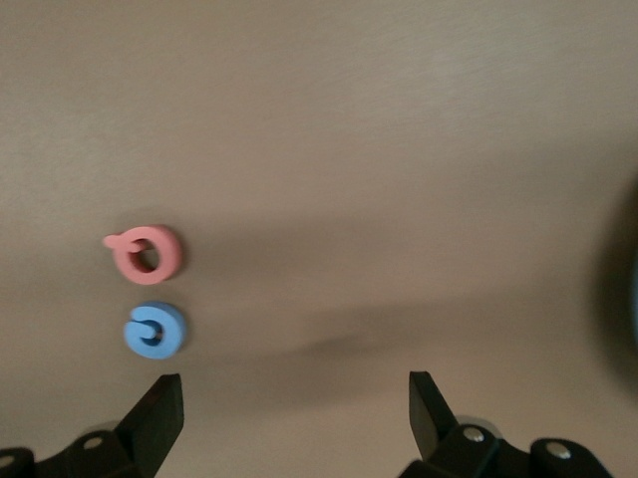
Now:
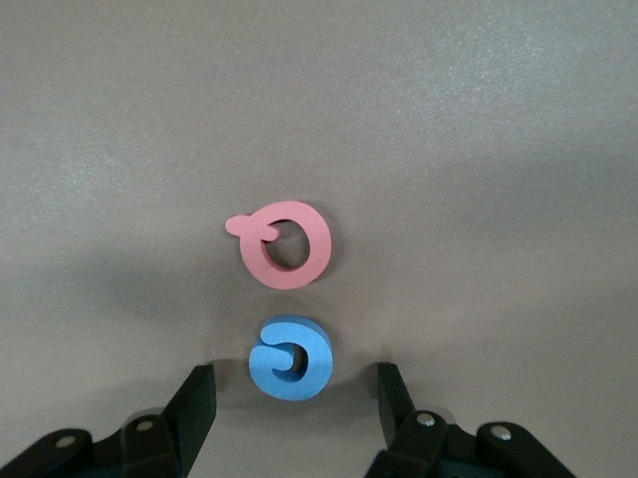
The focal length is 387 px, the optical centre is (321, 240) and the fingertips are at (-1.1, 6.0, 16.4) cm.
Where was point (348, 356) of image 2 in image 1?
[198, 328]
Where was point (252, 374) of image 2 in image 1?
[126, 341]
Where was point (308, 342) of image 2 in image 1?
[162, 319]
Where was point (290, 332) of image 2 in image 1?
[150, 312]
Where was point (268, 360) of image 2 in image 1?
[137, 332]
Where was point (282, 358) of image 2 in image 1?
[146, 330]
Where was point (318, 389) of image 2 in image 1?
[173, 351]
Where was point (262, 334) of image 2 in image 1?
[131, 314]
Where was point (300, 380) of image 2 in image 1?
[160, 345]
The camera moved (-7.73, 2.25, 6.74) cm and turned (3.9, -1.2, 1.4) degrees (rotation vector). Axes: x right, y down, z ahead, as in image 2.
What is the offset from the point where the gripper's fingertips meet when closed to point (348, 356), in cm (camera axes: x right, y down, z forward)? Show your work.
In image 1: (198, 328)
Lens distortion: small
Corrected for the turn = (198, 328) rotated by (-3.9, 1.2, -1.4) degrees = (207, 358)
Shift in x = 207 - 348 = -141 px
Pixels from centre = 207 - 321 = -114 px
Depth = (focal length * move right - pixels from centre * move ahead) / shift = (387 * (-7.73) - (-114) * 6.74) / (-141) = (-2991.51 - (-768.36)) / (-141) = -2223.15 / (-141) = 15.8 cm
Right of the camera = (x - centre x) * depth / focal length = (348 - 321) * 15.8 / 387 = 1.1 cm
Down from the camera = (y - centre y) * depth / focal length = (356 - 240) * 15.8 / 387 = 4.7 cm
Offset = (right, down, depth) - fingertips = (1.1, 4.7, 15.8) - (-1.1, 6.0, 16.4) = (2.2, -1.3, -0.6) cm
If I closed now, would that point be between the fingertips? maybe
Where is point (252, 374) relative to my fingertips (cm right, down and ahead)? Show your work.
In image 1: (126, 341)
Lens distortion: small
Corrected for the turn = (126, 341) rotated by (-3.9, 1.2, -1.4) degrees = (135, 373)
Shift in x = 135 - 252 = -117 px
Pixels from centre = 135 - 321 = -186 px
Depth = (focal length * move right - pixels from centre * move ahead) / shift = (387 * (-7.73) - (-186) * 6.74) / (-117) = (-2991.51 - (-1253.64)) / (-117) = -1737.87 / (-117) = 14.9 cm
Right of the camera = (x - centre x) * depth / focal length = (252 - 321) * 14.9 / 387 = -2.7 cm
Down from the camera = (y - centre y) * depth / focal length = (374 - 240) * 14.9 / 387 = 5.2 cm
Offset = (right, down, depth) - fingertips = (-2.7, 5.2, 14.9) - (-1.1, 6.0, 16.4) = (-1.6, -0.8, -1.5) cm
If I closed now, would that point be between the fingertips? yes
